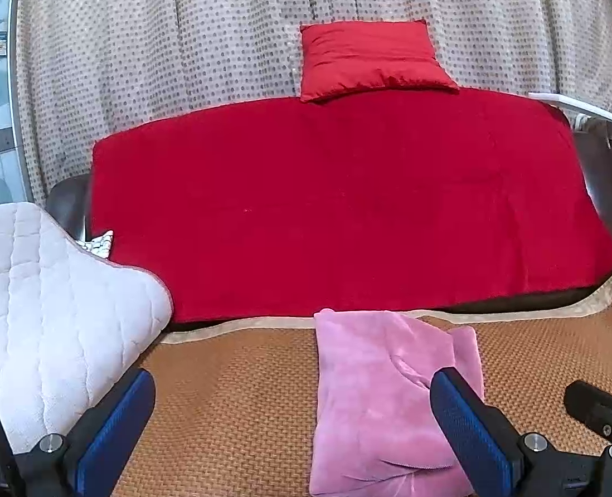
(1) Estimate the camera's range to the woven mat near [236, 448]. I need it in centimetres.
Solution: 37.5
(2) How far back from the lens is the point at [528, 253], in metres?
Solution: 0.646
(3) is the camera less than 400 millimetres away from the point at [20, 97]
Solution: no
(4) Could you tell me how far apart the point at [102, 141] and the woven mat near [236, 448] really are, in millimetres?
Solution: 931
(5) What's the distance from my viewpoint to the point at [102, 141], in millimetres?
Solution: 870
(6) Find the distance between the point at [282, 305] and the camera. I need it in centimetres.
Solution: 69.8
